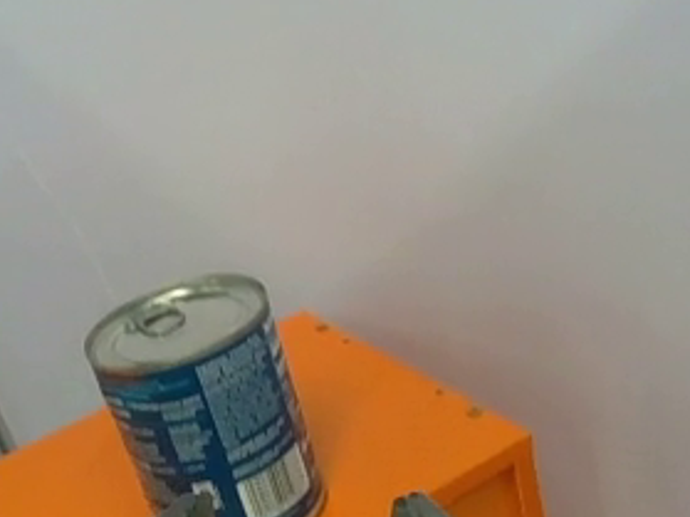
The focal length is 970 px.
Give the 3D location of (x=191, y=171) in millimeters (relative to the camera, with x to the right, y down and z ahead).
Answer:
(-109, -60, 697)

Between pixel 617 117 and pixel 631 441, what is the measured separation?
0.727ft

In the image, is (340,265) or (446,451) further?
(340,265)

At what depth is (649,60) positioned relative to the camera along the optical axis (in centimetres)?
54.2

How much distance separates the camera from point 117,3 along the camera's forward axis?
664 mm

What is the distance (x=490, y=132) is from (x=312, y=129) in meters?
0.119

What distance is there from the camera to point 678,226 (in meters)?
0.572

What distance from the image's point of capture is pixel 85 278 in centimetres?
78.9

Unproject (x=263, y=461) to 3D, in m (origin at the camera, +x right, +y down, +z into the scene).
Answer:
(-0.036, 0.090, 0.420)

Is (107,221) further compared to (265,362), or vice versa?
(107,221)

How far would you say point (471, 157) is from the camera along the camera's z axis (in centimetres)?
60.5

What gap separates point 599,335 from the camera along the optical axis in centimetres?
62.2

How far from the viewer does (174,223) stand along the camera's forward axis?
72.5cm

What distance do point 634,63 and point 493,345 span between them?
0.673ft

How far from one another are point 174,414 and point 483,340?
30.7 centimetres

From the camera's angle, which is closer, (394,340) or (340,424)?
(340,424)

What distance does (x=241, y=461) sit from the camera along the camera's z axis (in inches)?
16.30

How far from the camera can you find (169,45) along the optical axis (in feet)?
2.170

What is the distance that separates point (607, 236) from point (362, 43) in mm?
187

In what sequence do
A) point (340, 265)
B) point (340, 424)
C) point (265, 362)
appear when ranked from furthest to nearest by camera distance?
point (340, 265) > point (340, 424) > point (265, 362)

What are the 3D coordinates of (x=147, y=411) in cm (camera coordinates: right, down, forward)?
(-8.4, 6.5, 40.3)

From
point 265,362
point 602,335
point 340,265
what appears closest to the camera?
point 265,362

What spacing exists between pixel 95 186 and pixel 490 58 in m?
0.323
